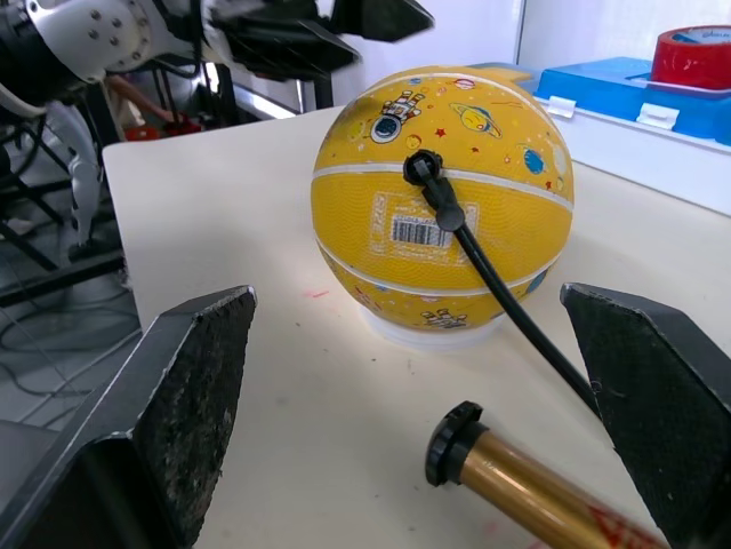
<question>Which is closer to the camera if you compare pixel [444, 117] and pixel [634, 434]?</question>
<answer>pixel [634, 434]</answer>
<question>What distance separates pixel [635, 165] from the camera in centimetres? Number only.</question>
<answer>49.7</answer>
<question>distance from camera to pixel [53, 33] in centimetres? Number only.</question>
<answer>26.8</answer>
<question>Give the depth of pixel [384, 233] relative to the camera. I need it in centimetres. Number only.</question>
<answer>23.7</answer>
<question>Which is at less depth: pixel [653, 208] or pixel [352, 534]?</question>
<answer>pixel [352, 534]</answer>
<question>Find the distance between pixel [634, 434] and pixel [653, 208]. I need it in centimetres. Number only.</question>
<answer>46.7</answer>
